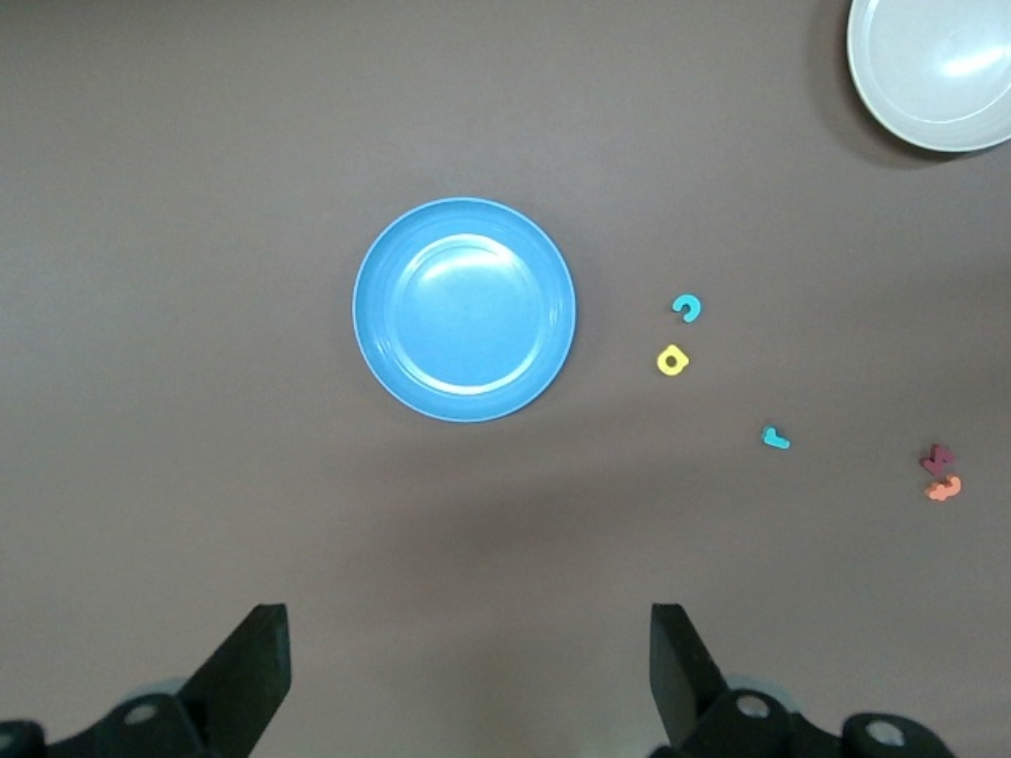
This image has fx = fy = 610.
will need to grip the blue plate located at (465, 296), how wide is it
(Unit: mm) I'd estimate 198 mm.
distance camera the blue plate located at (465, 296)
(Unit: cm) That's 55.8 cm.
